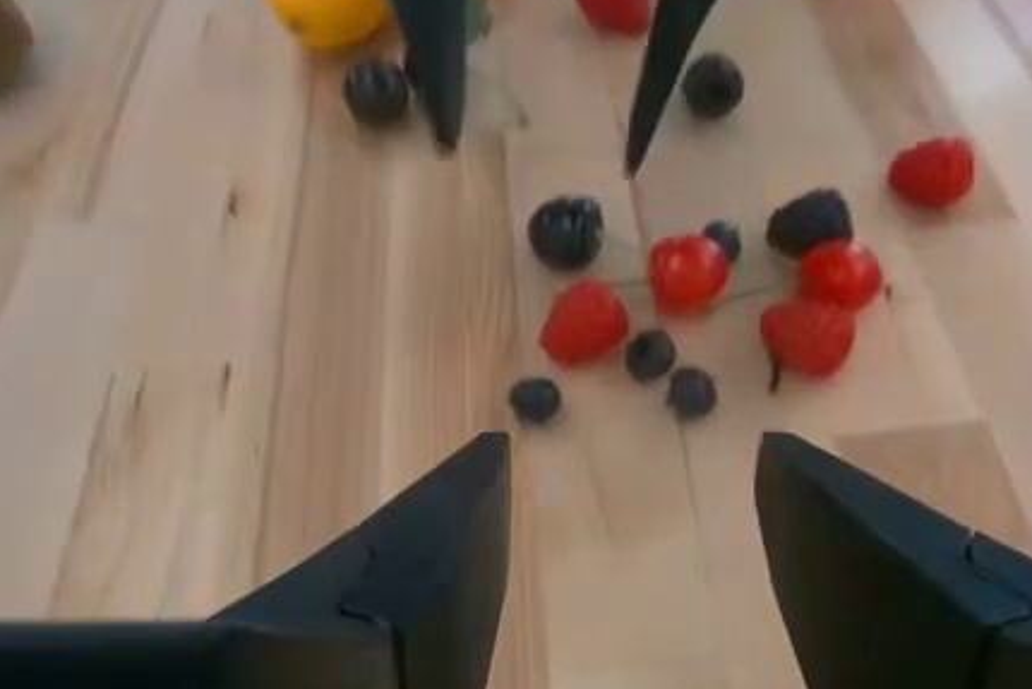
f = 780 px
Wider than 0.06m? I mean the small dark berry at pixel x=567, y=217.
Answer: Nope.
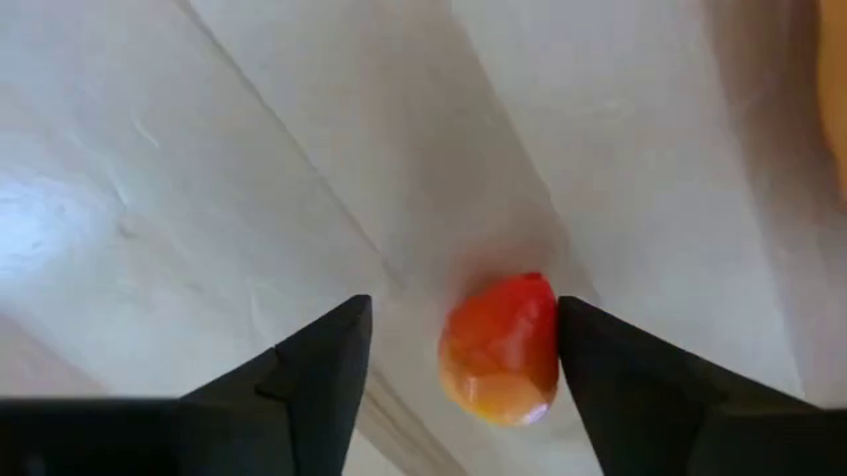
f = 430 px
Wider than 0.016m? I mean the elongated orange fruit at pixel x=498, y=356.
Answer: Yep.
